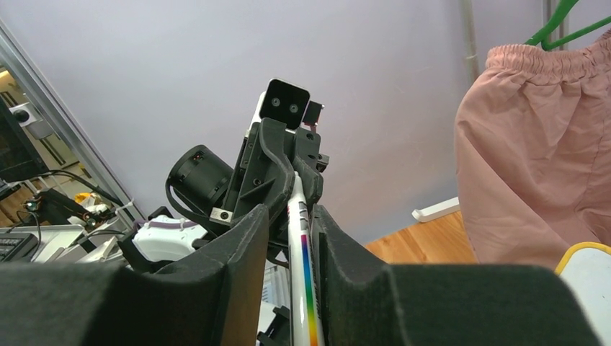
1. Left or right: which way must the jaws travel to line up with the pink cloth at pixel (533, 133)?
Right.
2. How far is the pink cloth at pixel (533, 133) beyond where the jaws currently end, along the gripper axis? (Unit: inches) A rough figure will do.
Roughly 8 inches.
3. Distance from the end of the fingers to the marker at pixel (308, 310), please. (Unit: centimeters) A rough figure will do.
Roughly 6 centimeters.
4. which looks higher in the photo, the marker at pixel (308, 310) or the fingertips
The fingertips.
